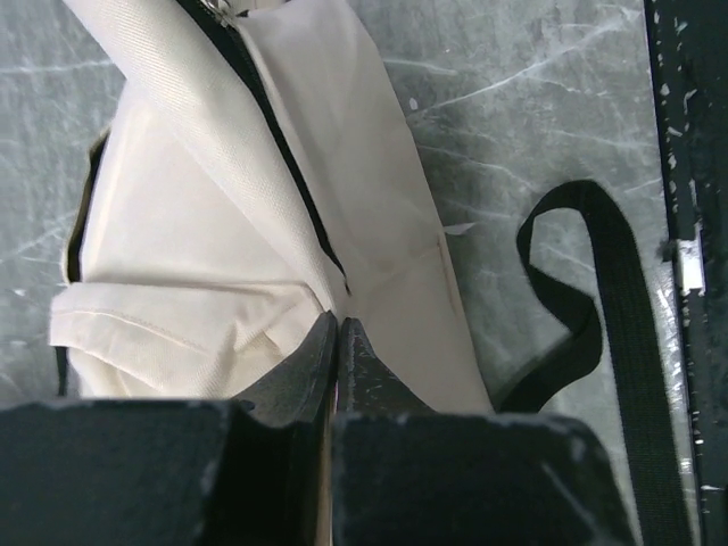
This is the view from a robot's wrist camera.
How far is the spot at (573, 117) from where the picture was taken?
Looks like 25.5 cm.
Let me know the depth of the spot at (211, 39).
Approximately 15.7 cm.
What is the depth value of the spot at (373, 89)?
The depth is 25.4 cm.
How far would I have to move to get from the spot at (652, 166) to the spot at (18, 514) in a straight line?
28.8 cm
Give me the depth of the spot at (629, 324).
I'd estimate 24.9 cm.
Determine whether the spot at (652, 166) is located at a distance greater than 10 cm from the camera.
yep
